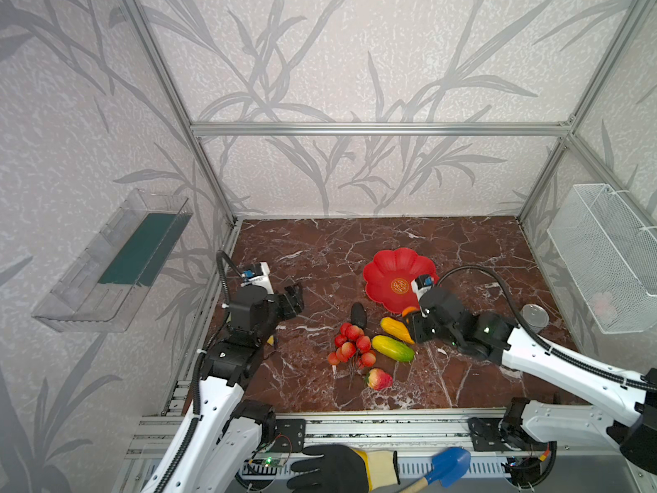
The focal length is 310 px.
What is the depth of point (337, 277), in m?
1.06
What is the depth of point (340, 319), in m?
0.96
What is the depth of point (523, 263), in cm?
111.0
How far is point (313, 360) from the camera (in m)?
0.88
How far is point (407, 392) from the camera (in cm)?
82.5
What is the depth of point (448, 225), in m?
1.23
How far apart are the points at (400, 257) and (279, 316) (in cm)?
53.8
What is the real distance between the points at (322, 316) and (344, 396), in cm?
24.4
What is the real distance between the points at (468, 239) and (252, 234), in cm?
83.7
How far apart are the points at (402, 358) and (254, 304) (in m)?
0.48
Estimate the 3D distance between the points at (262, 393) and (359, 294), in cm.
40.1
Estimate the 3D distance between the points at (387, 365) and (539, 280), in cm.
61.3
